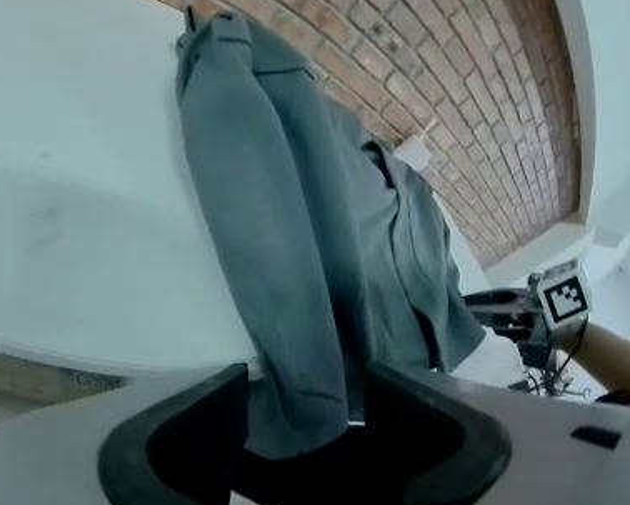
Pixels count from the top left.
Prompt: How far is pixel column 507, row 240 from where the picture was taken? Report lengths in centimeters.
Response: About 147.2 cm.

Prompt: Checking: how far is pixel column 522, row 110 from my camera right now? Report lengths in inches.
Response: I'd say 26.0 in.

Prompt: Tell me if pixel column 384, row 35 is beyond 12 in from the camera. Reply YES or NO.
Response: YES

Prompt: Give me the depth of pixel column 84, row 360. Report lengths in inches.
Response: Approximately 2.6 in.

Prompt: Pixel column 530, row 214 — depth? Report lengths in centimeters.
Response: Close to 124.8 cm.

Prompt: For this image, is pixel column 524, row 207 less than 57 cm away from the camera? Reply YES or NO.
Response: NO

